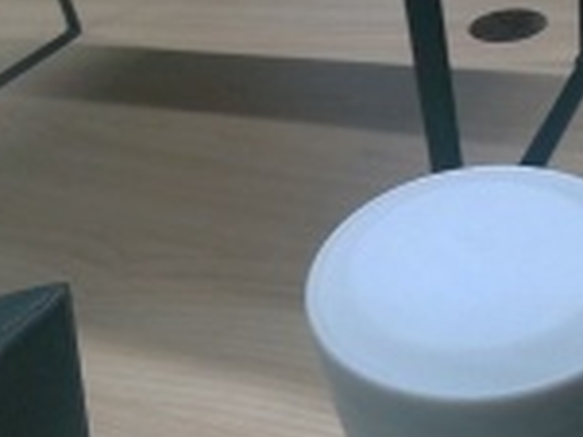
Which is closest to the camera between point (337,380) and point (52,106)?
point (337,380)

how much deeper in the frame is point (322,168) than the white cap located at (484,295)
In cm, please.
37.6 cm

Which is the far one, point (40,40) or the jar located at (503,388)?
point (40,40)

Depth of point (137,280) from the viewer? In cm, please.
49.0 cm

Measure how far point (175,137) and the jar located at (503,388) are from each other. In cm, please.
49.6 cm

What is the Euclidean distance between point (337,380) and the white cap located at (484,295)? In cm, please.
3.4 cm

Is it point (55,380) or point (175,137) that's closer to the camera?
point (55,380)

